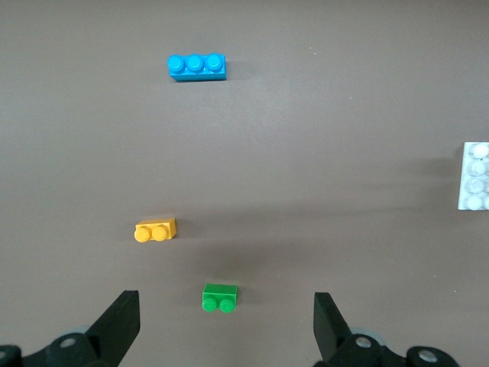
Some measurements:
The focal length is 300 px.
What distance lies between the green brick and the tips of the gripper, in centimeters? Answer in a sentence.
The gap between the jaw tips and the green brick is about 41.7 cm.

